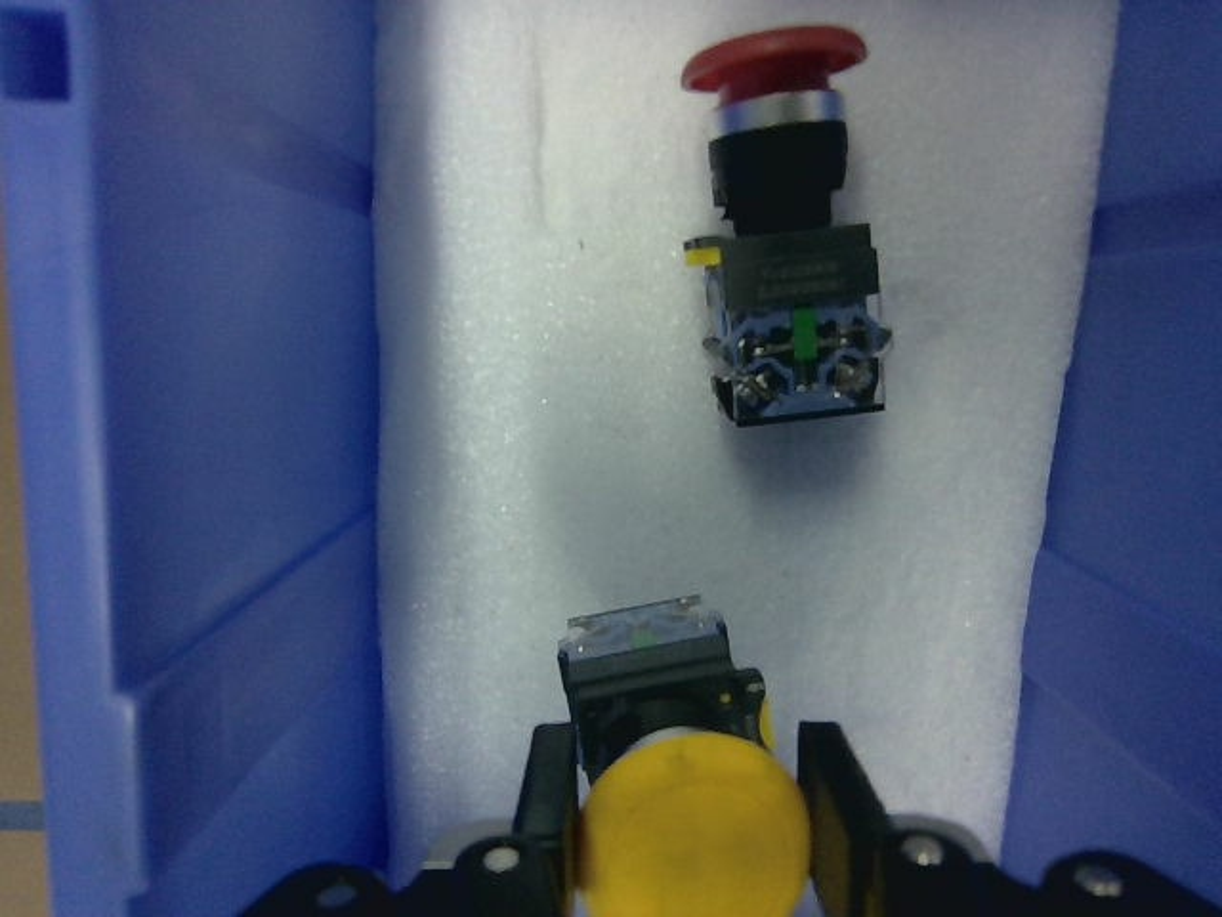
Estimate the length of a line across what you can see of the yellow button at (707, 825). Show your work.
Physical size ≈ 3.5 cm
Endpoints: (581, 825), (808, 825)
Size in pixels = 808 - 581 = 227 px
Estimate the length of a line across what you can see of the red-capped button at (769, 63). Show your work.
Physical size ≈ 3.7 cm
Endpoints: (683, 77), (866, 49)
Size in pixels = sqrt((866 - 683)^2 + (77 - 49)^2) = 185 px
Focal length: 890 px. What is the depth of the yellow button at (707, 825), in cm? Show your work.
Distance = focal length * physical size / size in pixels = 890 * 3.5 / 227 = 13.7 cm
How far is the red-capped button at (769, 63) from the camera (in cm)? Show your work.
Distance = focal length * physical size / size in pixels = 890 * 3.7 / 185 = 17.8 cm
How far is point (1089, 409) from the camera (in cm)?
20.8
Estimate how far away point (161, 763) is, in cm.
13.0
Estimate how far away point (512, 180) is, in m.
0.209
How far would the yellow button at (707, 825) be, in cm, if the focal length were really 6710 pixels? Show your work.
Distance = focal length * physical size / size in pixels = 6710 * 3.5 / 227 = 103.5 cm
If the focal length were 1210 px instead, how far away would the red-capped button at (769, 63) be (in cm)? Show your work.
Distance = focal length * physical size / size in pixels = 1210 * 3.7 / 185 = 24.2 cm
